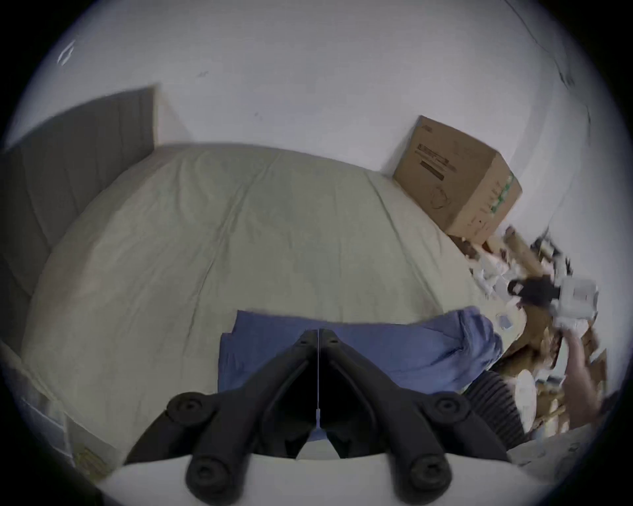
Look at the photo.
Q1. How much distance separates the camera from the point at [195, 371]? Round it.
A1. 18 cm

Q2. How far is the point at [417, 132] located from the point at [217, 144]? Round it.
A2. 119 cm

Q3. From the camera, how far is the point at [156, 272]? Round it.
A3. 25 cm

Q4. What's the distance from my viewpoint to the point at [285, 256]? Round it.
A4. 37 cm

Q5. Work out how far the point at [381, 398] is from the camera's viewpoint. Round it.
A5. 5 cm

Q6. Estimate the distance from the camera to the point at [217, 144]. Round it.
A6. 77 cm

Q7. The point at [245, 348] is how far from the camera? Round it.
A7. 22 cm

